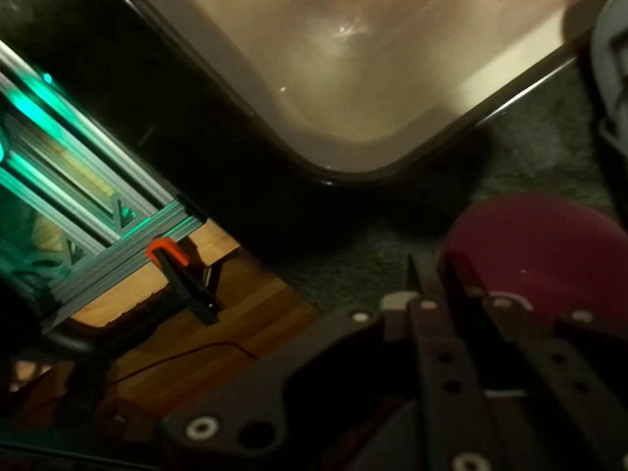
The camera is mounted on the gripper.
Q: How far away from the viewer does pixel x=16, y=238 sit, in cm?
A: 49.7 cm.
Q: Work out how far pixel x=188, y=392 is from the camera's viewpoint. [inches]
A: 88.7 in.
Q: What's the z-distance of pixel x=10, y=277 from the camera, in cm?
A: 52.5 cm.
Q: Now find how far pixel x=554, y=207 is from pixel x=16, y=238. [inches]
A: 19.6 in.
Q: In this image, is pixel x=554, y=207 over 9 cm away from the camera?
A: Yes.
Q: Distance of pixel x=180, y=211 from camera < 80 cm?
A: Yes.
